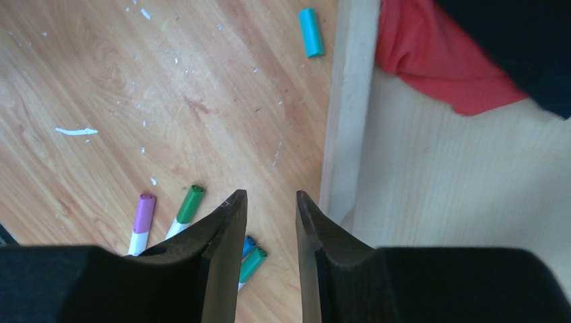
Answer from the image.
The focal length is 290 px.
Looking down the gripper's axis, how far ahead of the tips is the small teal pen cap at pixel [308, 15] (inches)? Answer in a sentence. The small teal pen cap at pixel [308, 15] is 4.6 inches ahead.
Looking at the image, does the small teal pen cap at pixel [308, 15] sit to the right of the end effector? Yes.
How far are the tips of the gripper jaws from the white scrap at pixel [84, 131] (inches)? Tell me briefly. Around 6.9 inches to the white scrap at pixel [84, 131].
